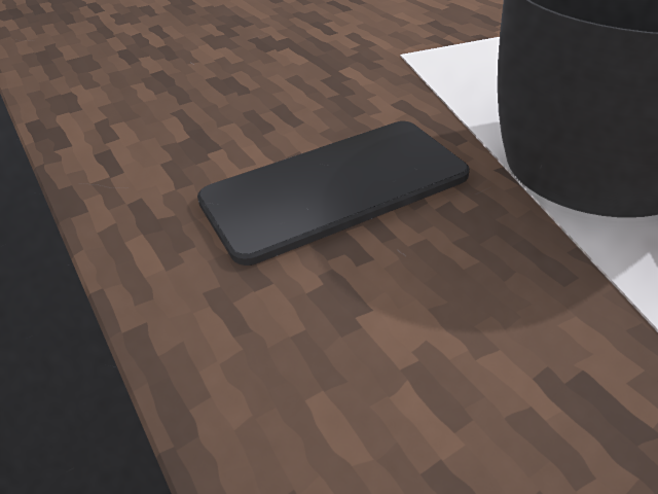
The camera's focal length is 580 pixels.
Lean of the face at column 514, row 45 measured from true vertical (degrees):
2
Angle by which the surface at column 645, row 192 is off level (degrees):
76
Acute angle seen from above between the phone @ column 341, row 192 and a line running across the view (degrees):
28
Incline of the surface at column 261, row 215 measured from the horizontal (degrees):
0
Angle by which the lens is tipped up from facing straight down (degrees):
48
